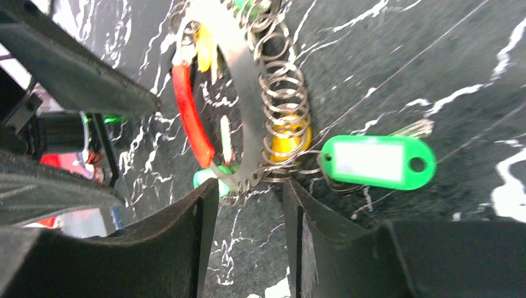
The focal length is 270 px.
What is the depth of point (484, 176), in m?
0.095
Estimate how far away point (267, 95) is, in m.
0.141
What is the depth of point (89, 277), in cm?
4.1
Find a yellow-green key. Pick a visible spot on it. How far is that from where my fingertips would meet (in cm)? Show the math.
Where the fingertips would meet: at (249, 183), depth ≈ 14.9 cm
Yellow-green key: at (386, 161), depth ≈ 11.2 cm
Forward = object depth - fingertip depth = 11.2 - 14.9 = -3.7 cm
Right of the fingertips ≈ 5.9 cm
Down from the fingertips ≈ -1.3 cm
Distance = sqrt(forward^2 + right^2 + down^2) = sqrt((-3.7)^2 + 5.9^2 + (-1.3)^2) = 7.1 cm
